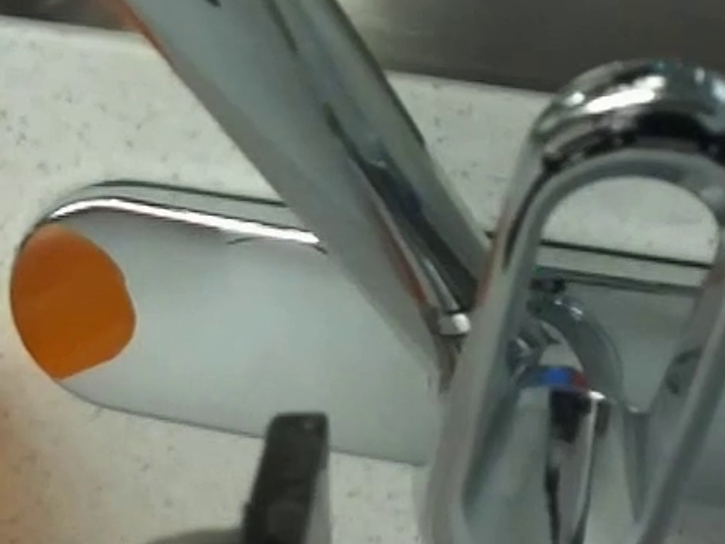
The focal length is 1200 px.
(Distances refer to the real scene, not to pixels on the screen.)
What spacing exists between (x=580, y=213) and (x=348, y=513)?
101 millimetres

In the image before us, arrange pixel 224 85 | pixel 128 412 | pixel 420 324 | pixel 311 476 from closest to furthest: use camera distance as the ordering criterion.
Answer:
pixel 311 476 < pixel 224 85 < pixel 420 324 < pixel 128 412

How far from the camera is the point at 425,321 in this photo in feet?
0.77

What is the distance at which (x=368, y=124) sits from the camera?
19.2 cm

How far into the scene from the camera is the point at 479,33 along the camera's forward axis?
0.42 meters

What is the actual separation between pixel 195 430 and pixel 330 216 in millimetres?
126

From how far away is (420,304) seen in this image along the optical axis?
22.9 cm

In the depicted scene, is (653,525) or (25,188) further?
(25,188)

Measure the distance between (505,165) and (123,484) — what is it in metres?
0.13

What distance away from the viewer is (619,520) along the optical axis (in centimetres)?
19.6

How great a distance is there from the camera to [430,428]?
0.30 meters

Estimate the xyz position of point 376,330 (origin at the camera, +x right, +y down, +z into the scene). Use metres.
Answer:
(0.004, 0.015, 0.294)

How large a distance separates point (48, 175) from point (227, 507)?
3.90 inches

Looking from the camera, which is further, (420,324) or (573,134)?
(420,324)

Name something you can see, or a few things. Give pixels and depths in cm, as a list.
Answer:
- handle (613, 497): 19.6 cm
- curved chrome spout (247, 22): 16.9 cm

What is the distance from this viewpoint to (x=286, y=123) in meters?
0.19

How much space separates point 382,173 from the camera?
20.1 cm

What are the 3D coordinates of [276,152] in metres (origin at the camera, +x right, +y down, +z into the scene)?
(-0.013, -0.019, 0.191)
